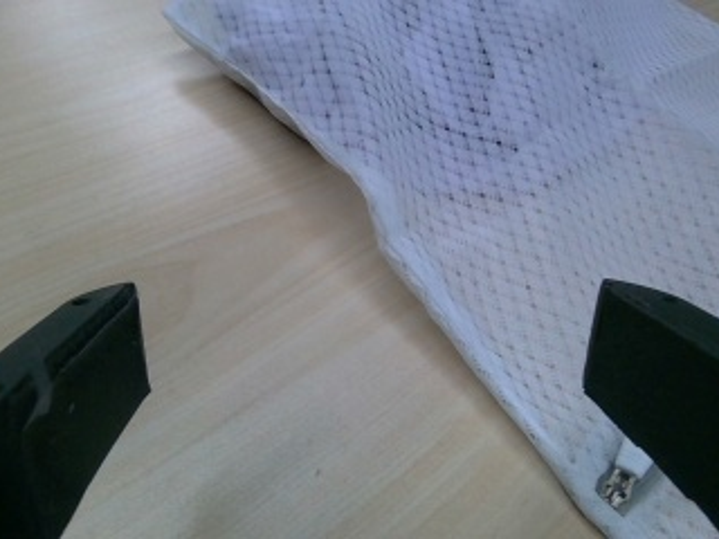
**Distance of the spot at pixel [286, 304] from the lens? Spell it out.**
eighteen centimetres

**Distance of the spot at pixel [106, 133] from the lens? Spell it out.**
twenty-two centimetres

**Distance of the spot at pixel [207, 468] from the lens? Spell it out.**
fifteen centimetres

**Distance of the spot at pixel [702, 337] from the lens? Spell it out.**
eight centimetres

